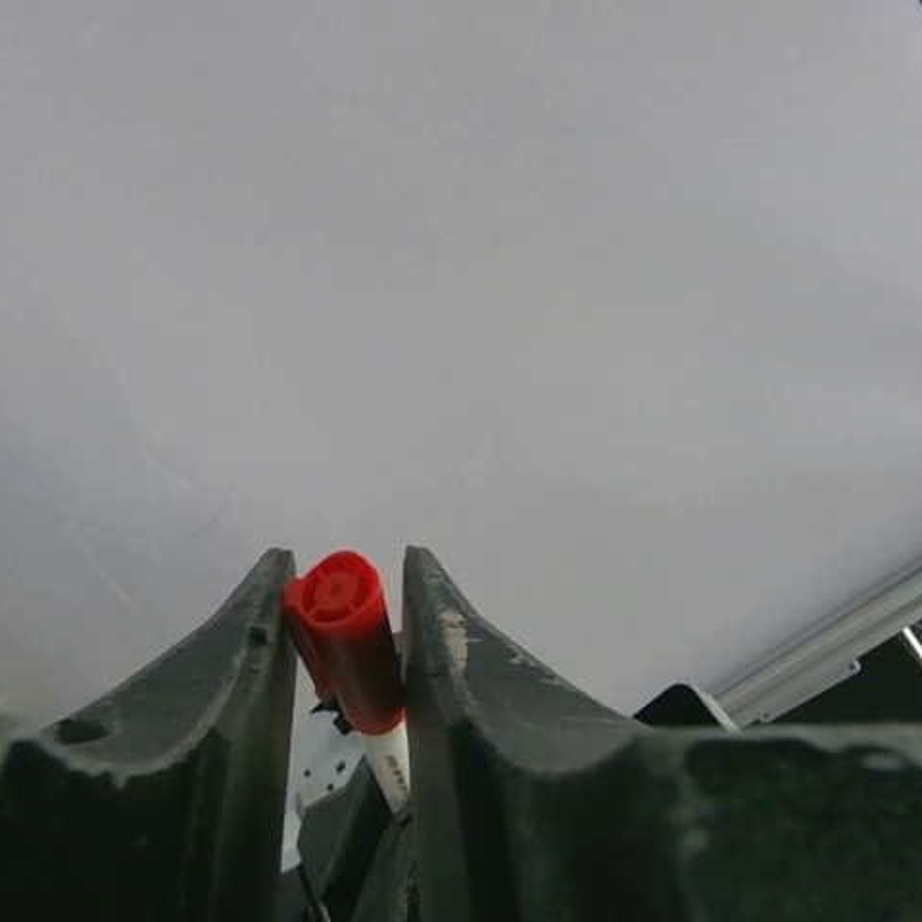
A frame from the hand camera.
Question: Distance, please: fingertips to the marker at [337, 596]. Roughly is fine.
Answer: 4 cm, roughly.

